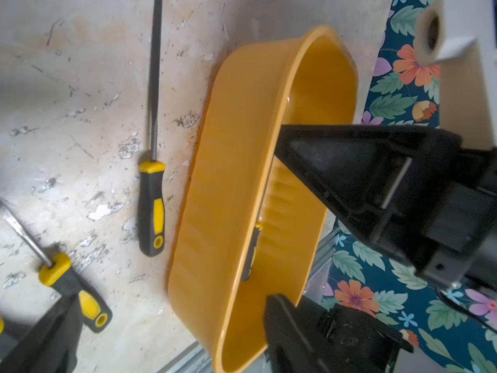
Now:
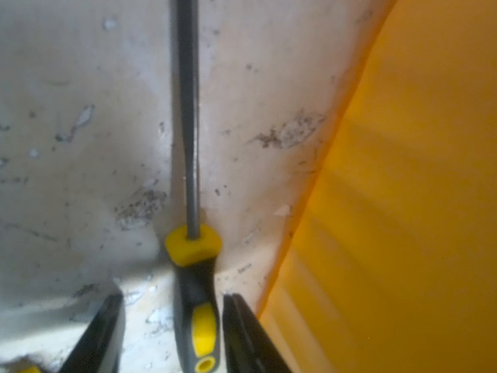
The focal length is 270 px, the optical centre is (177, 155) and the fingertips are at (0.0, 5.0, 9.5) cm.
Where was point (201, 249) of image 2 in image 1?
[154, 169]
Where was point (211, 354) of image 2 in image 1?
[161, 234]
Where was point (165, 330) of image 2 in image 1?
[130, 239]
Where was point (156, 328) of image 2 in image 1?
[126, 236]
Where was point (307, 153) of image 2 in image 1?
[194, 132]
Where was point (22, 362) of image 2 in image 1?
[54, 248]
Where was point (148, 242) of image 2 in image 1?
[130, 169]
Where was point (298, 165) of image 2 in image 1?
[191, 138]
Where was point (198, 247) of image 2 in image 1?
[153, 168]
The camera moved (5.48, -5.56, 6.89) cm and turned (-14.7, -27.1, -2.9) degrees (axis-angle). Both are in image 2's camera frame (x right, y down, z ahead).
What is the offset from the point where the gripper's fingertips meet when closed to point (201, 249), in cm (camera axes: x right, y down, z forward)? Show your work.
In image 1: (154, 169)
Lens distortion: small
Corrected for the turn = (154, 169) rotated by (14.7, 27.1, 2.9) degrees = (290, 98)
Disparity in y = 98 - 249 = -151 px
Pixels from centre = 98 - 155 = -57 px
Depth = (focal length * move down - pixels from centre * move ahead) / disparity = (270 * (-5.56) - (-57) * 6.89) / (-151) = (-1501.2 - (-392.73)) / (-151) = -1108.47 / (-151) = 7.3 cm
Right of the camera: about 0.6 cm
Down from the camera: about 2.4 cm
Offset = (right, down, depth) - fingertips = (0.6, 2.4, 7.3) - (0.0, 5.0, 9.5) = (0.6, -2.6, -2.2) cm
Between the fingers? no
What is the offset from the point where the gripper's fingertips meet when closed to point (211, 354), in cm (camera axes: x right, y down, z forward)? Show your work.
In image 1: (161, 234)
Lens distortion: small
Corrected for the turn = (161, 234) rotated by (14.7, 27.1, 2.9) degrees = (292, 167)
Disparity in y = 167 - 354 = -187 px
Pixels from centre = 167 - 155 = 12 px
Depth = (focal length * move down - pixels from centre * move ahead) / disparity = (270 * (-5.56) - 12 * 6.89) / (-187) = (-1501.2 - 82.68) / (-187) = -1583.88 / (-187) = 8.5 cm
Right of the camera: about 1.1 cm
Down from the camera: about 5.9 cm
Offset = (right, down, depth) - fingertips = (1.1, 5.9, 8.5) - (0.0, 5.0, 9.5) = (1.1, 0.9, -1.0) cm
Between the fingers? yes
